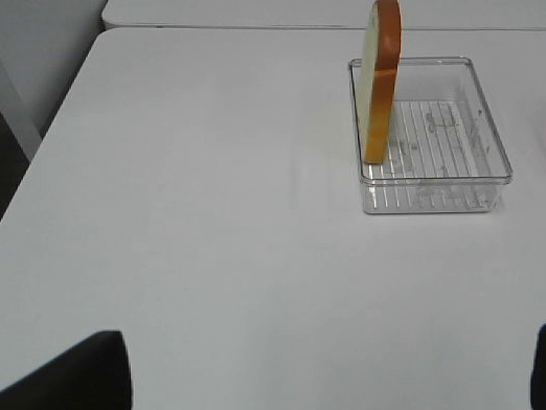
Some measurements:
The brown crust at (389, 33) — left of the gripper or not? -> No.
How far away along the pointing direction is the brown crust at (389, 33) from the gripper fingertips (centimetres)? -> 36.7 centimetres.
